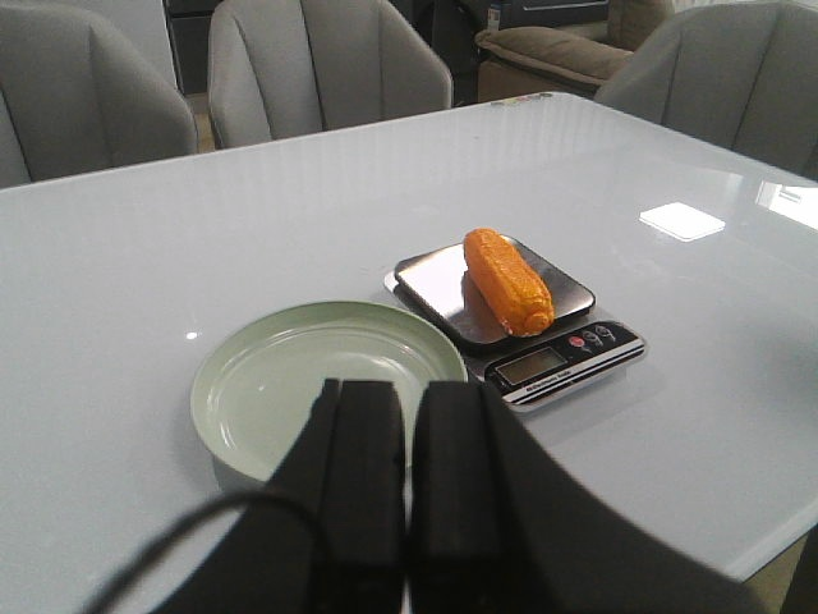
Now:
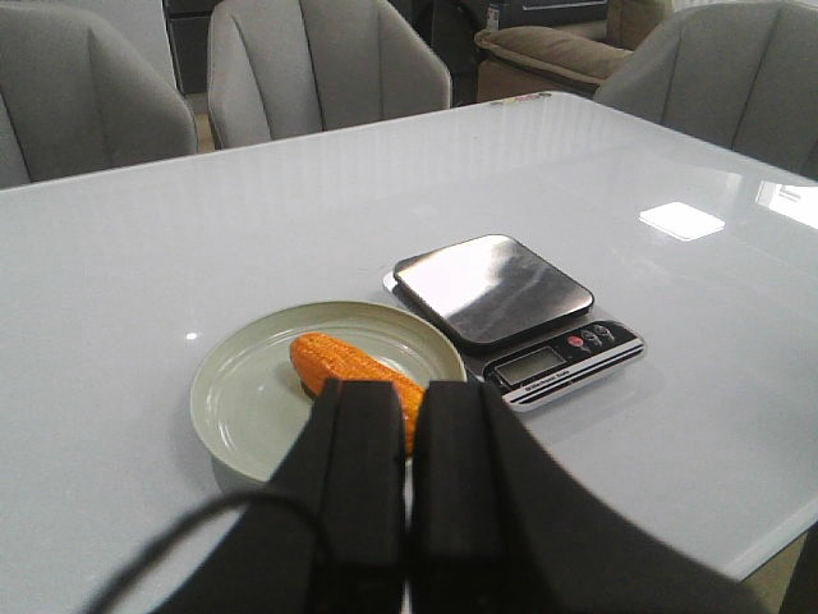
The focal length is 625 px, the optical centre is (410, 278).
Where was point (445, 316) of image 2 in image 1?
[446, 316]
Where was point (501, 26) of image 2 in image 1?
[502, 26]
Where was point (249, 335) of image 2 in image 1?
[250, 335]
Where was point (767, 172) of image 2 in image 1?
[767, 172]
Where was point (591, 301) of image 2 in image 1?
[592, 301]
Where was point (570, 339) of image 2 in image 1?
[571, 340]
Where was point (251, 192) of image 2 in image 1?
[251, 192]
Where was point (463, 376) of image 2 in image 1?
[464, 376]
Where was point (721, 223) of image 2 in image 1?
[721, 223]
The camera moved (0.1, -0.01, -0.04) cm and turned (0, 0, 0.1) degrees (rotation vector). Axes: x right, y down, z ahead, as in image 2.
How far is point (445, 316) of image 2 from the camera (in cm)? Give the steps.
Same point in image 1: (446, 316)
Lens distortion: small
Without the rotation = (446, 316) rotated by (0, 0, -0.1) degrees = (446, 316)
Parallax in x = 446 - 445 = 1 px, too small to triangulate
Depth by eye ≈ 50.6 cm
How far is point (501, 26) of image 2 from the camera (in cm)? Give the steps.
Same point in image 1: (502, 26)
Lens distortion: small
Without the rotation = (502, 26) rotated by (0, 0, -0.1) degrees = (502, 26)
Parallax in x = 502 - 501 = 1 px, too small to triangulate
Depth by eye ≈ 206.3 cm
